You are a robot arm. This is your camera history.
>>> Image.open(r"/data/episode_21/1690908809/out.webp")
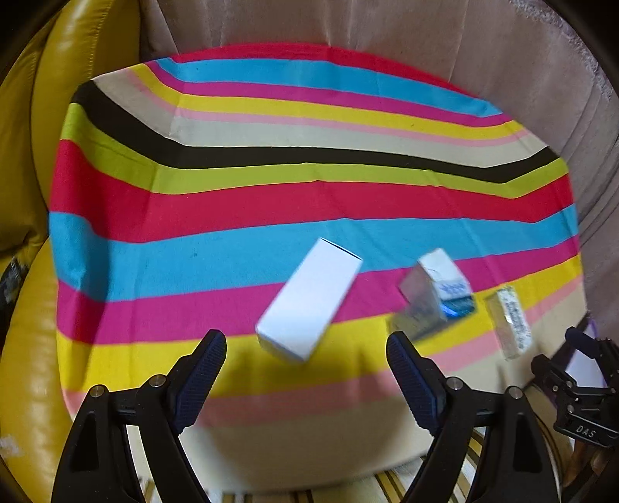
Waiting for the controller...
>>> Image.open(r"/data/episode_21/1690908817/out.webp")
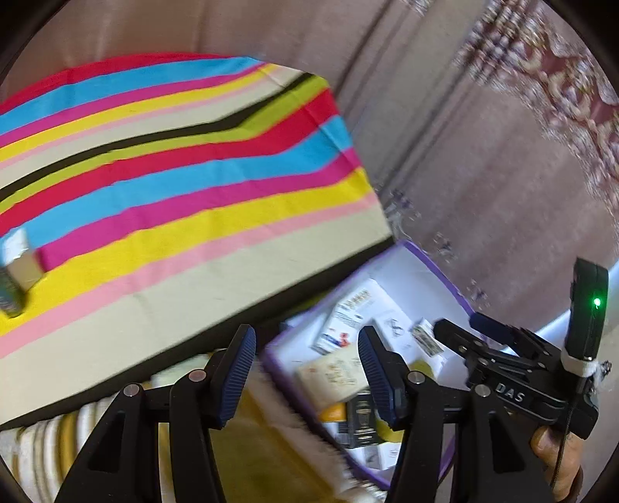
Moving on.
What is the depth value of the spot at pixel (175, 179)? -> 26.7 centimetres.
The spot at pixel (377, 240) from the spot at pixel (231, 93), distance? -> 45.0 centimetres.
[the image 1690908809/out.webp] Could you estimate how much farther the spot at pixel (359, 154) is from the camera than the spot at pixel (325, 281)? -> 16.9 centimetres.
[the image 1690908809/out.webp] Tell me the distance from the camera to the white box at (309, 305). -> 14.3 centimetres.
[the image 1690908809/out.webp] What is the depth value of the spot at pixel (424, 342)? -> 17.7 centimetres.
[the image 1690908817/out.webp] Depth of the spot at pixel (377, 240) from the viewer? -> 34.4 centimetres.
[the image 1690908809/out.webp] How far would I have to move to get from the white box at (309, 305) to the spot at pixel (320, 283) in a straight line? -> 1.7 centimetres.
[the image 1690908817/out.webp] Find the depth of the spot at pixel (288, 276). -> 24.3 centimetres.
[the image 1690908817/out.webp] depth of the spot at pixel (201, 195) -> 26.7 centimetres.
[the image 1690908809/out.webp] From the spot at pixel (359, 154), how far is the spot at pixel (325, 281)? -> 25.4 centimetres.
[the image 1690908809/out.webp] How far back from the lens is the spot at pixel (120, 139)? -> 17.7 centimetres.
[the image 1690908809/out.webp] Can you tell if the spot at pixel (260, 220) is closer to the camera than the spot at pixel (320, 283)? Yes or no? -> No.
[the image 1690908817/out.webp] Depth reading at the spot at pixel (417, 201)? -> 88.6 centimetres.
